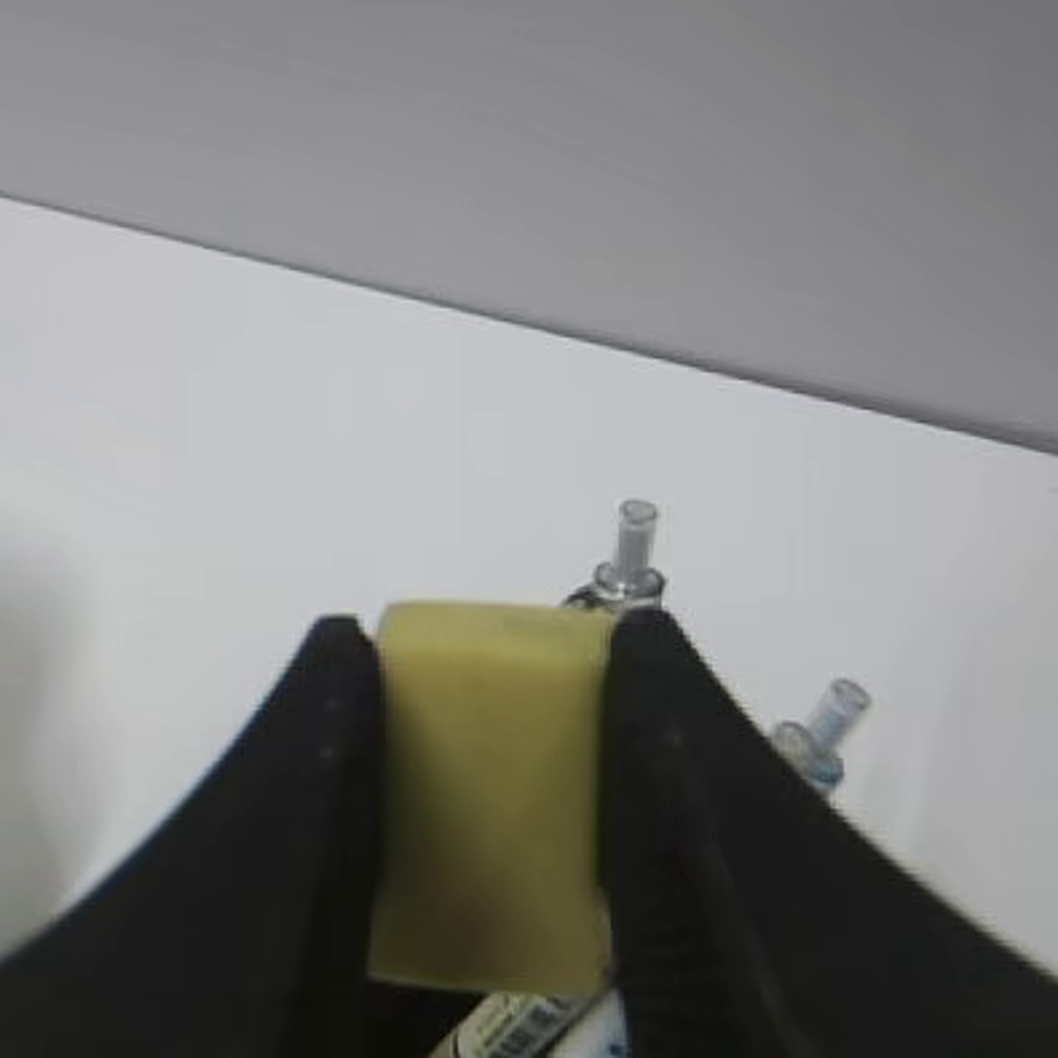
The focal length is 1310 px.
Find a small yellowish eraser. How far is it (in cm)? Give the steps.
Pixel: (488, 903)
Endpoints: (488, 988), (495, 605)
Apparent size = √((495 - 488)² + (988 - 605)²) = 383 px
Real size ≈ 3.1 cm
Depth = focal length × real size / apparent size = 1310 × 3.1 / 383 = 10.6 cm
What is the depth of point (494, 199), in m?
0.398
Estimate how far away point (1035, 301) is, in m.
0.350
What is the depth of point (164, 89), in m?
0.420
